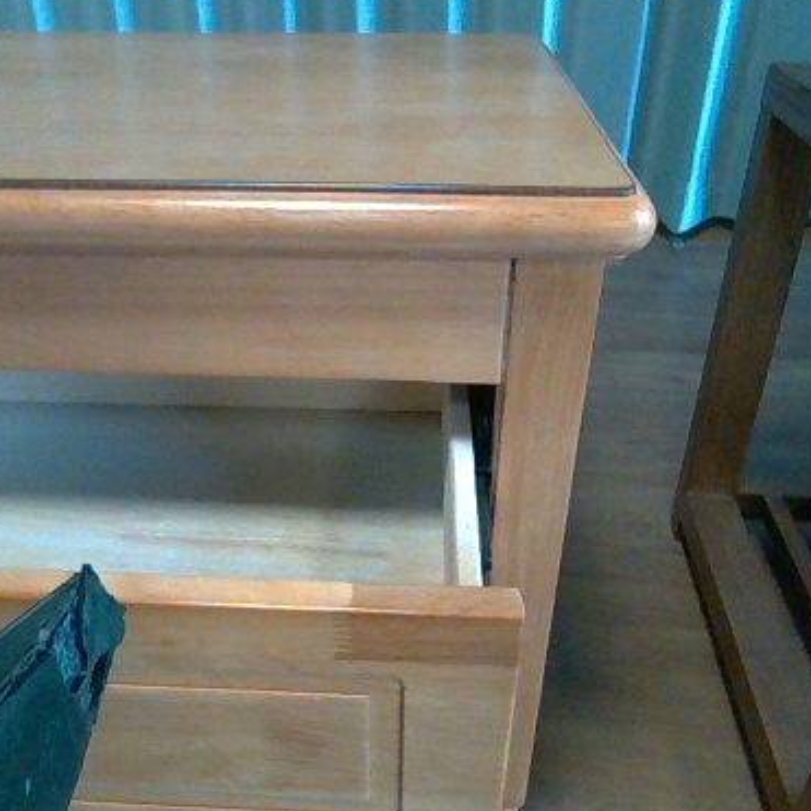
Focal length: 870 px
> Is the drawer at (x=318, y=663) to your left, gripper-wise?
yes
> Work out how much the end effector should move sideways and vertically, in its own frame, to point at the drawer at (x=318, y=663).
left: 2.6 cm, then down: 15.2 cm
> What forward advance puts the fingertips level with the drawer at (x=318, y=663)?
roughly 13.2 cm
